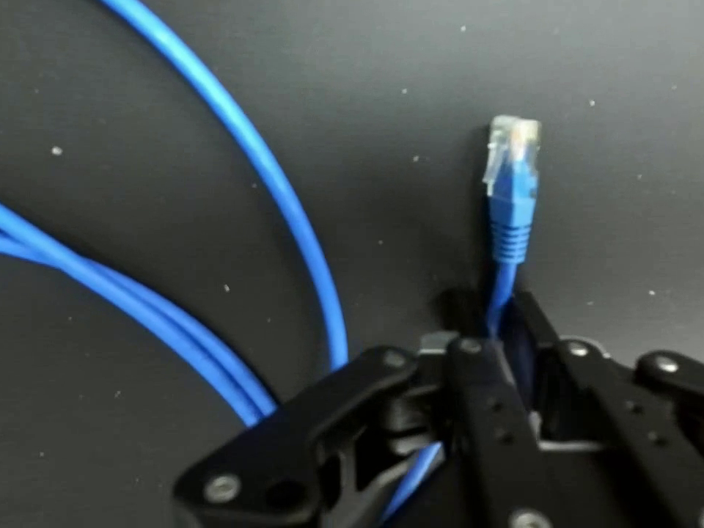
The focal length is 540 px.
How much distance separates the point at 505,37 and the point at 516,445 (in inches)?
4.26

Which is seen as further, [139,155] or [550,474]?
[139,155]

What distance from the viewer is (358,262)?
0.166 metres

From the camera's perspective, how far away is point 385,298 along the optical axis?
0.170 metres

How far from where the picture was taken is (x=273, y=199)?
160 millimetres

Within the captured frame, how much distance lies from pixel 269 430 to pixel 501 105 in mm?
106

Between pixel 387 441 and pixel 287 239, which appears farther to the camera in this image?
pixel 287 239

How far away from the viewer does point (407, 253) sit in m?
0.164

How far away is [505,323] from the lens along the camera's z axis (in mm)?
167

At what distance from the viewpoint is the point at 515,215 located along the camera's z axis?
145 millimetres

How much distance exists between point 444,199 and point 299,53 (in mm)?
57

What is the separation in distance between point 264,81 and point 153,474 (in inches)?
5.52

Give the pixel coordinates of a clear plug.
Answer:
(512, 147)

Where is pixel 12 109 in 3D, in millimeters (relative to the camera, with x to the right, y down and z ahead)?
(-92, -42, 155)

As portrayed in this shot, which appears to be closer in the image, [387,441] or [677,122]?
[387,441]

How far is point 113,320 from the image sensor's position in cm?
17.6

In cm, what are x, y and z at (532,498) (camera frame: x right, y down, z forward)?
(2.5, 3.2, 7.1)

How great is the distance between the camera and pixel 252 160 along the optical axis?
0.153 m
